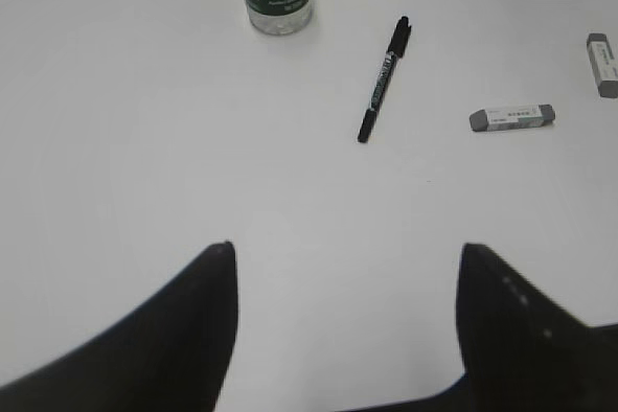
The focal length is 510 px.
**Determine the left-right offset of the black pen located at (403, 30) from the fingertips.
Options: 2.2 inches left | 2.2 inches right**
2.2 inches right

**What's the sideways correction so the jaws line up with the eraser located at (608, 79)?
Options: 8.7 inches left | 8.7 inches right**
8.7 inches right

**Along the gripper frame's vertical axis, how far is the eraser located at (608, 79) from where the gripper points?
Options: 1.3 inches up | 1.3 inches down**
1.3 inches down

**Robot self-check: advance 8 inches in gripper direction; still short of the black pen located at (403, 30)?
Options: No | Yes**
Yes

